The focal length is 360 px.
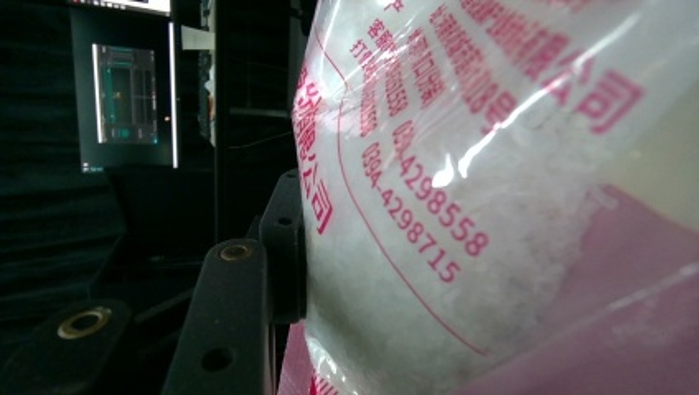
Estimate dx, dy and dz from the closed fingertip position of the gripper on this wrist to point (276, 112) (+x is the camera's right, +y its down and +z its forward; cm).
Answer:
(-36.7, -41.9, 163.9)

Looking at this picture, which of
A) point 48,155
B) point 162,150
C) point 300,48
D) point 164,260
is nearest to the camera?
point 300,48

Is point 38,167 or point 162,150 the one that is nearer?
point 162,150

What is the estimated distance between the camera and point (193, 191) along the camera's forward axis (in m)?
1.797

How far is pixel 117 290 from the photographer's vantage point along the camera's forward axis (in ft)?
4.819

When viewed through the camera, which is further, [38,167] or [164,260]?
[38,167]

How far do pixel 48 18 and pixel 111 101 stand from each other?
28.09 inches

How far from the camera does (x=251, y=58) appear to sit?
184.0 centimetres

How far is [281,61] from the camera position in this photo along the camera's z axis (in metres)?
1.886

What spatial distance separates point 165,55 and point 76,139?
33.23 inches

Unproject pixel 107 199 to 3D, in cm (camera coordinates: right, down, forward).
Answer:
(-138.7, 1.2, 204.3)

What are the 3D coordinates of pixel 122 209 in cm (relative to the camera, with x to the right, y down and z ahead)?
(-112.1, 5.9, 176.1)

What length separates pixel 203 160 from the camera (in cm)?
172.8

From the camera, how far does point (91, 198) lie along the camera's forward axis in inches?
79.42

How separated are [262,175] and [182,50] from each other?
0.649m

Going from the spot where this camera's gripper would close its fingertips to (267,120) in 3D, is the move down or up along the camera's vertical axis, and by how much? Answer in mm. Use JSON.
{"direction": "up", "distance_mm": 382}

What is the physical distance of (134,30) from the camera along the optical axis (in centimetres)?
149.2

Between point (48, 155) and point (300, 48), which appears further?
point (48, 155)

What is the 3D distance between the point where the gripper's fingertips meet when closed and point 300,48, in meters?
1.576

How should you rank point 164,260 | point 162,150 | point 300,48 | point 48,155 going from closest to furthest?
point 300,48, point 162,150, point 164,260, point 48,155

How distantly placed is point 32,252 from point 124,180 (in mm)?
857

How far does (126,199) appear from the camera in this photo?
5.746ft

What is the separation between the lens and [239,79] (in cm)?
179.1

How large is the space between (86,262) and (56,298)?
273 mm

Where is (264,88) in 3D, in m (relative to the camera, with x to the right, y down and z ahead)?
(-0.425, -0.553, 1.798)

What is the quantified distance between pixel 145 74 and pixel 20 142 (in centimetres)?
93.4
